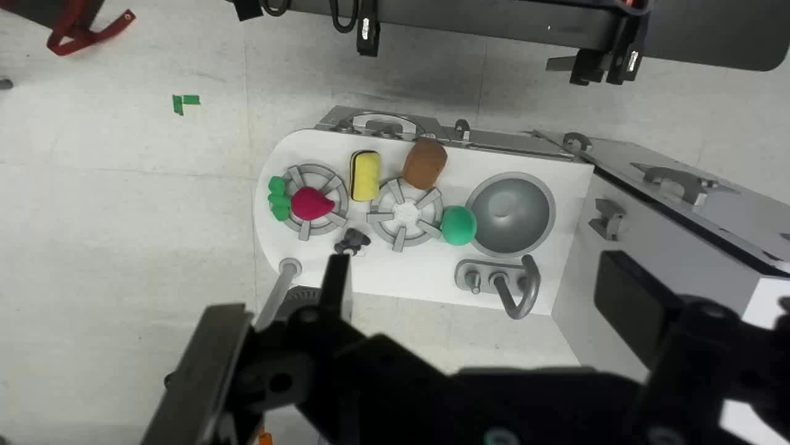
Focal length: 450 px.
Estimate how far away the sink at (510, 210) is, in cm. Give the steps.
Physical size ≈ 15.2 cm
Edge pixels: (505, 172), (518, 256)
Size in the image = √((518 - 505)² + (256 - 172)²) = 85 px
Depth = focal length × physical size / size in the image = 450 × 15.2 / 85 = 80.5 cm
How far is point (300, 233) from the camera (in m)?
0.809
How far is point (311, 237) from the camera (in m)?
0.839
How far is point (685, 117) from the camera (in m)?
1.187
